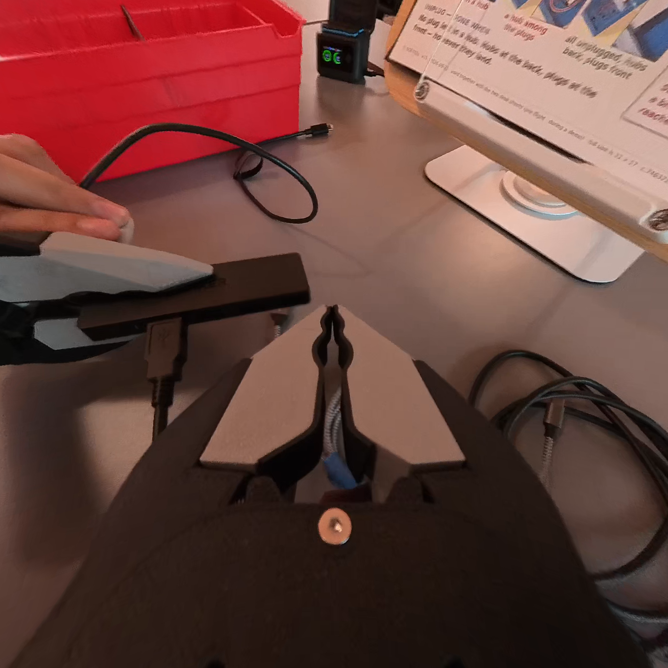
the lit screen at (340, 54) camera distance	42.1 cm
the surface at (93, 525)-to-red bin at (181, 72) depth gap	10.1 cm
farther of the black USB plug at (166, 343) and the stand at (473, 122)	the stand
the flat black hub at (260, 278) z distance from camera	14.6 cm
the surface at (28, 396) depth (from camera)	18.8 cm
